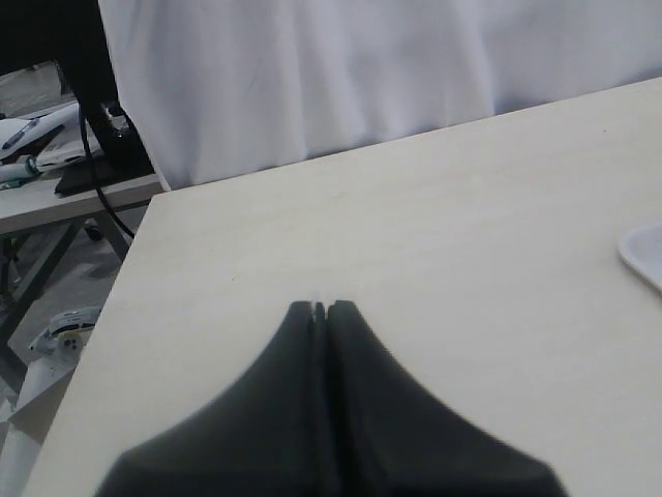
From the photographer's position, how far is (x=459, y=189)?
22.22 inches

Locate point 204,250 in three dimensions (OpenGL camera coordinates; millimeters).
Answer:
(-143, -28, -584)

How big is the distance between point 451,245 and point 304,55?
32.7cm

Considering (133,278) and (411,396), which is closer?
(411,396)

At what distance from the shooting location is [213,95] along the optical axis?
67.7 cm

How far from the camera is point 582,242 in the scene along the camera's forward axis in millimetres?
446

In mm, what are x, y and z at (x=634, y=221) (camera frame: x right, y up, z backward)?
(269, 4, -454)

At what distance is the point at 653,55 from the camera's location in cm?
67.6

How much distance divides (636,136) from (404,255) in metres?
0.310

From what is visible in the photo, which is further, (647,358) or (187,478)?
(647,358)

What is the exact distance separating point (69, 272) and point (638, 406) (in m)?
2.394

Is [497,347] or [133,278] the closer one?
[497,347]

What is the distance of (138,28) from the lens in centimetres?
62.6

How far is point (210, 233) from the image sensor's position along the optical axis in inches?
24.10

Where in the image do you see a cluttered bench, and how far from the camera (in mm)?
(62,166), 930 mm

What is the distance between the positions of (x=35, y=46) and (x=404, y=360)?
722 millimetres

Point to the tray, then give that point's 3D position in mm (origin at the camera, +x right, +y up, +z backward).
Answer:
[647, 254], at (254, -23, -411)

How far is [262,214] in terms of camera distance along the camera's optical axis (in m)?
0.621

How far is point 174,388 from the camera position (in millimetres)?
412
